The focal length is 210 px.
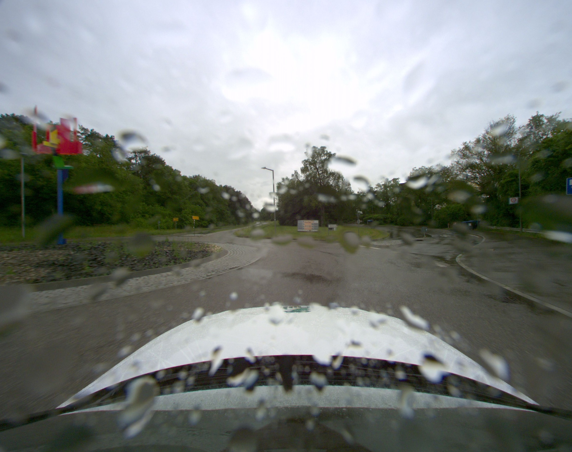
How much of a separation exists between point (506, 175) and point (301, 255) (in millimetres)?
27430

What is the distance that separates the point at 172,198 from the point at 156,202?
158 inches

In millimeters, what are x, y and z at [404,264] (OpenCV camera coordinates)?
(4476, 1542, 8395)

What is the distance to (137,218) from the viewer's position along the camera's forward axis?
3762cm

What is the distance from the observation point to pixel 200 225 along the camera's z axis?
62.4 m

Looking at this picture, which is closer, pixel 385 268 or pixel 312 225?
pixel 385 268

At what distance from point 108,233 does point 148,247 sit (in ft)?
69.9

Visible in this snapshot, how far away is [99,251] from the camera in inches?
344

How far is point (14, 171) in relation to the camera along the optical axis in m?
22.4

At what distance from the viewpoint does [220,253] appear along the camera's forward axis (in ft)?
36.4

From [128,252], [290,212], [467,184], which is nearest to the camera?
[128,252]

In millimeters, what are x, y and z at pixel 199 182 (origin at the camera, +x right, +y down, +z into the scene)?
(-32066, -14960, 76172)

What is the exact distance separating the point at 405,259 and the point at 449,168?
31.3 metres

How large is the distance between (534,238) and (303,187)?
4943 cm

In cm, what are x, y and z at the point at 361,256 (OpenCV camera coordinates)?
(353, 154, 1063)

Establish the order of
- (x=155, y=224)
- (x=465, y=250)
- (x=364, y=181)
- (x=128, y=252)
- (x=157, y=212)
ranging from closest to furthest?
(x=128, y=252)
(x=465, y=250)
(x=155, y=224)
(x=157, y=212)
(x=364, y=181)

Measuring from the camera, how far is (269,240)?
2157 cm

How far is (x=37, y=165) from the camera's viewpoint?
27.2 meters

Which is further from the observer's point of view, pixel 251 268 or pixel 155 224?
pixel 155 224

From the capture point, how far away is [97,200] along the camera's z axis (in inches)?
1126

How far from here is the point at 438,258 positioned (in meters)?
9.60

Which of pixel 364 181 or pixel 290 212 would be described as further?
pixel 364 181

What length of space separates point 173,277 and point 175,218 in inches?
1629
